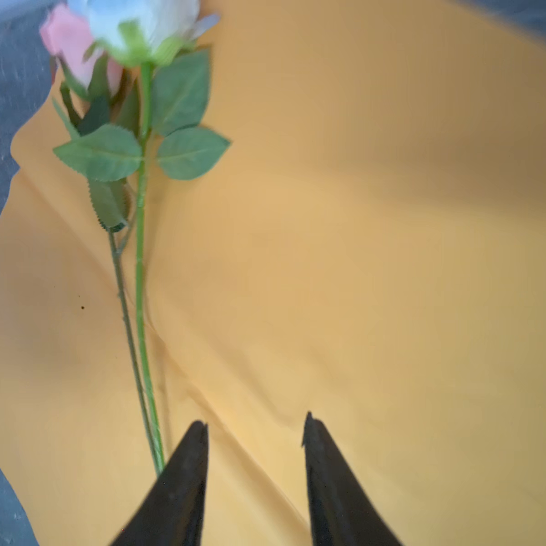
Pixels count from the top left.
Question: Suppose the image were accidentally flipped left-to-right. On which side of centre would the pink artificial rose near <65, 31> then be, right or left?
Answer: Right

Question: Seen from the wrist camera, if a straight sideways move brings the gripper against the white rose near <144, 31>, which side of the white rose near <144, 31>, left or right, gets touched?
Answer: Right

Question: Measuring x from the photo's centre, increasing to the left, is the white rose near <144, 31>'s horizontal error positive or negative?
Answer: Positive

